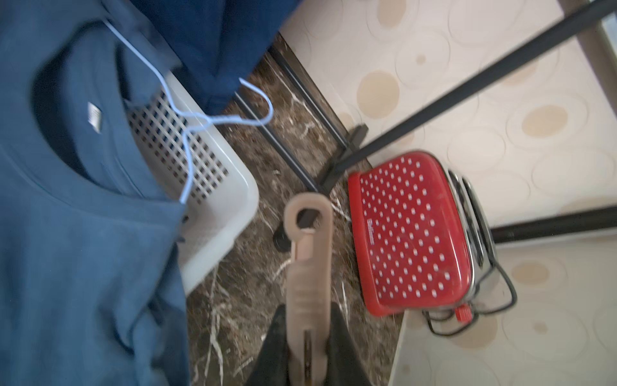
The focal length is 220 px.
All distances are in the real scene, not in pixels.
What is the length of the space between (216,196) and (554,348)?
560 millimetres

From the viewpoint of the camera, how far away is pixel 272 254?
33.6cm

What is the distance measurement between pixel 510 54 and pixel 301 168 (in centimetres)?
29.7

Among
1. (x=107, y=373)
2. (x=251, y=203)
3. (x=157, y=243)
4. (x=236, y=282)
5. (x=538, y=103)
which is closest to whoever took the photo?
(x=107, y=373)

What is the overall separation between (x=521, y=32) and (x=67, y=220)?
625mm

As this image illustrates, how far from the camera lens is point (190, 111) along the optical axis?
0.224 meters

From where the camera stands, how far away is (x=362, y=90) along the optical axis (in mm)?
545

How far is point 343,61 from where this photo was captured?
0.535 metres

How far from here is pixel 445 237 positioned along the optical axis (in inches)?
12.47

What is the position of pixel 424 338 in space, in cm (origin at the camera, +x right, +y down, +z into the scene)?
(26.3, 30.6, 48.2)

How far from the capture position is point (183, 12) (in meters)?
0.251

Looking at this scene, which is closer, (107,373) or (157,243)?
(107,373)

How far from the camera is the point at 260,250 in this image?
12.85 inches

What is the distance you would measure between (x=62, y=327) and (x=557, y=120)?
678 mm

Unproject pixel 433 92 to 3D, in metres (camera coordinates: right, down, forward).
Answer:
(0.276, -0.202, 0.472)

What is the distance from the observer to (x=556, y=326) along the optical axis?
36.1cm

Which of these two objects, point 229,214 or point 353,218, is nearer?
point 229,214
